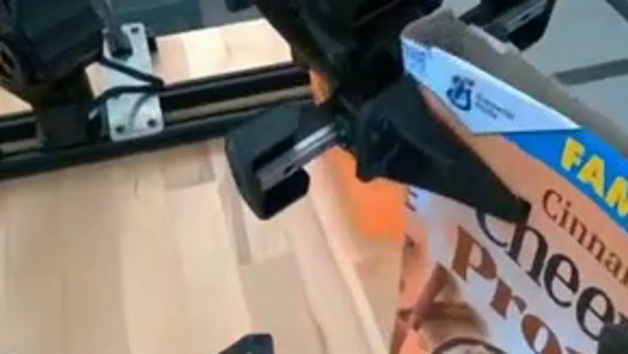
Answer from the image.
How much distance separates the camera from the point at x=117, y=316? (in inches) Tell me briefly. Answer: It's about 22.1 in away.
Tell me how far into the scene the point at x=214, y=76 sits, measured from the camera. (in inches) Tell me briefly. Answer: Close to 29.4 in.
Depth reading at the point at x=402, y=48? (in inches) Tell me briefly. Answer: It's about 12.1 in away.
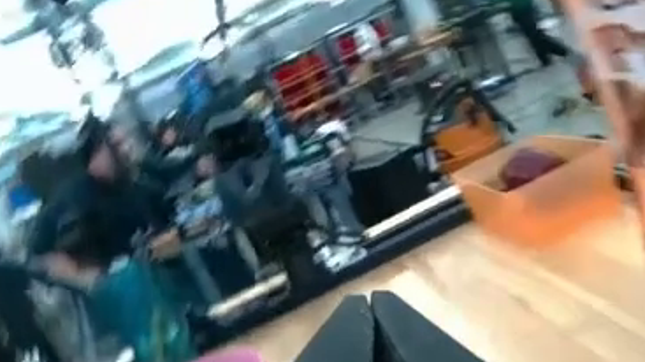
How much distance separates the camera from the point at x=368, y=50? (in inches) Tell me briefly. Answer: It's about 179.3 in away.
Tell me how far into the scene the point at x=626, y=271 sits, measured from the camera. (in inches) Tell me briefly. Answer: Close to 18.9 in.
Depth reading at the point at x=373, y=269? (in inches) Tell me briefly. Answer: It's about 30.3 in away.
